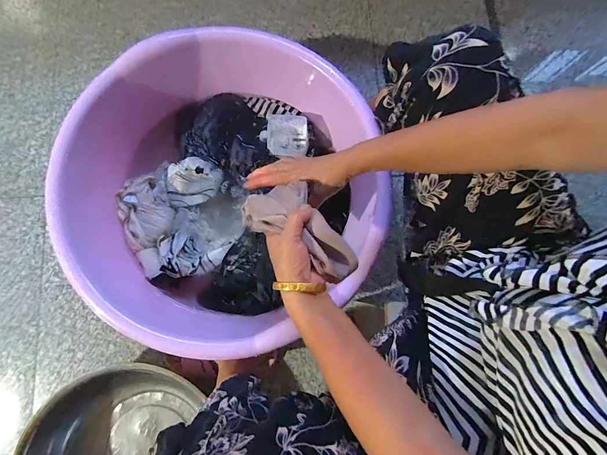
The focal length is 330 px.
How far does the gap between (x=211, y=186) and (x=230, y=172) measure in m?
0.05

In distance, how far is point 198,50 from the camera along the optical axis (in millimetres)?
618

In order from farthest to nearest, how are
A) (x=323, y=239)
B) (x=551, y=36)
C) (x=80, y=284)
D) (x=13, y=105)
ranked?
(x=551, y=36) > (x=13, y=105) > (x=80, y=284) > (x=323, y=239)

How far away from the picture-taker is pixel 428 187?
47.1cm

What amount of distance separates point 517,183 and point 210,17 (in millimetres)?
852

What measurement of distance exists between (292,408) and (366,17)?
3.112ft

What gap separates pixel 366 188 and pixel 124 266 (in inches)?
18.75

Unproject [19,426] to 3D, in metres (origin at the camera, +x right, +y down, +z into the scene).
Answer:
(-0.577, 0.405, 0.665)

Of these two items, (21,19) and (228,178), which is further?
(21,19)

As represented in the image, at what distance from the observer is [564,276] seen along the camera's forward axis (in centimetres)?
24.3

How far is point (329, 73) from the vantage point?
614 millimetres

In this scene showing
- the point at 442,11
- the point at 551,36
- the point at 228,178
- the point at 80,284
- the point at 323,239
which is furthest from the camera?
the point at 551,36

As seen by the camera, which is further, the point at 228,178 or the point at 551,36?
the point at 551,36

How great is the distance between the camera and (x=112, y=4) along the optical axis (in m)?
0.85

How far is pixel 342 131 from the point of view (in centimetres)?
66.6

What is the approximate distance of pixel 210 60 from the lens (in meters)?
0.64

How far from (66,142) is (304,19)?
66.3 centimetres

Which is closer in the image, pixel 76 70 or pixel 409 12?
pixel 76 70

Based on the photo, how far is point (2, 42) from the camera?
81.6 cm

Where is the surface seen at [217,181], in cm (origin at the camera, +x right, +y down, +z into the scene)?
(-18.1, -9.7, 68.9)

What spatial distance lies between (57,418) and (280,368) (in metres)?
0.44

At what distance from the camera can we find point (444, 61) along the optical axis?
39.5cm

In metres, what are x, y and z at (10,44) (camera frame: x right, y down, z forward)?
(-0.733, -0.458, 0.817)
